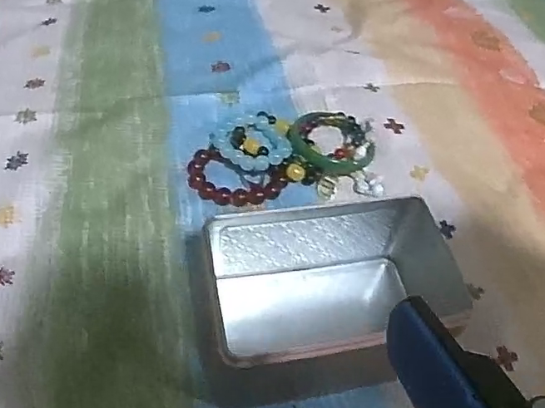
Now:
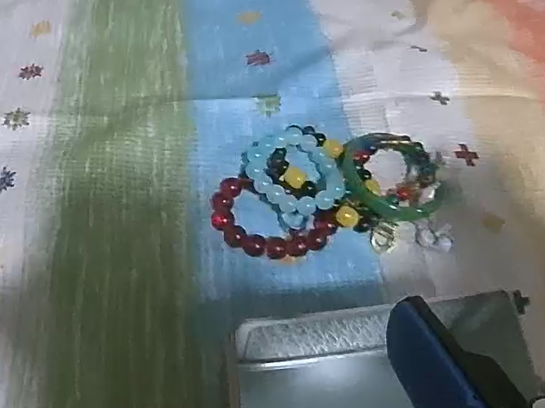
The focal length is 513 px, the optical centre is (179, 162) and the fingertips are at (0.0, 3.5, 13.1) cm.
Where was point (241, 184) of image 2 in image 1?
[210, 155]
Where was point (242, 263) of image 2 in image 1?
[213, 211]
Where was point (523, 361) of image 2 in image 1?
[453, 272]
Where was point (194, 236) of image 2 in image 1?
[174, 193]
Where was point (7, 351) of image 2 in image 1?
[25, 283]
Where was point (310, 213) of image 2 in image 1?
[265, 169]
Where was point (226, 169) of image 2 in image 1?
[198, 144]
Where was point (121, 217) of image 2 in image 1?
[115, 181]
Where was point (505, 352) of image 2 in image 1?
[435, 266]
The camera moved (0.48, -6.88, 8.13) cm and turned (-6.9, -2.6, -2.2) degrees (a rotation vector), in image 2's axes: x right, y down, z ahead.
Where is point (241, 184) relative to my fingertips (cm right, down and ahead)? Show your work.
In image 1: (210, 155)
Lens distortion: small
Without the rotation = (210, 155) rotated by (6.9, 2.6, 2.2) degrees = (235, 94)
Parallax in y = 94 - 184 = -90 px
Pixels from centre = 94 - 162 = -68 px
Depth = (focal length * move down - pixels from centre * move ahead) / parallax = (513 * (-6.88) - (-68) * 8.13) / (-90) = (-3529.44 - (-552.84)) / (-90) = -2976.6 / (-90) = 33.1 cm
Right of the camera = (x - centre x) * depth / focal length = (241 - 179) * 33.1 / 513 = 4.0 cm
Down from the camera = (y - centre y) * depth / focal length = (184 - 162) * 33.1 / 513 = 1.4 cm
From the fingertips = (right, down, depth) - fingertips = (4.0, 1.4, 33.1) - (0.0, 3.5, 13.1) = (4.0, -2.1, 20.0) cm
If I closed now, would that point be between the fingertips? no
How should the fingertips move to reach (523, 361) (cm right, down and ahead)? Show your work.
In image 1: (453, 272)
Lens distortion: too large to triangulate
Estimated depth: about 18.8 cm
Right of the camera: about 16.2 cm
Down from the camera: about 9.4 cm
From the fingertips = (right, down, depth) - fingertips = (16.2, 9.4, 18.8) - (0.0, 3.5, 13.1) = (16.2, 5.9, 5.7) cm
If I closed now, would that point be between the fingertips? no
